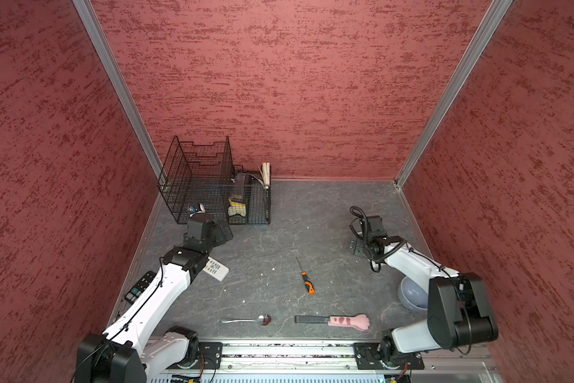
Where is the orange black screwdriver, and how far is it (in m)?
(309, 286), 0.869 m
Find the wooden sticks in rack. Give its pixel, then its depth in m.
(265, 169), 0.989 m
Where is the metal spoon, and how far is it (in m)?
(265, 319), 0.798 m
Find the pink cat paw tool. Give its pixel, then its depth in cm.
(361, 321), 79.4 cm
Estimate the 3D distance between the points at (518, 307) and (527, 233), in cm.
20.2
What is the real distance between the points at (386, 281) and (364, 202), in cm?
37.6
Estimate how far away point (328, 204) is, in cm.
115.3
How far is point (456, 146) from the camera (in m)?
0.91
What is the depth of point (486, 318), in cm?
44.6
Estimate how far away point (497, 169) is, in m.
0.74
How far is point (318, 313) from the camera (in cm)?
84.1
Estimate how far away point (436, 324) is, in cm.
48.0
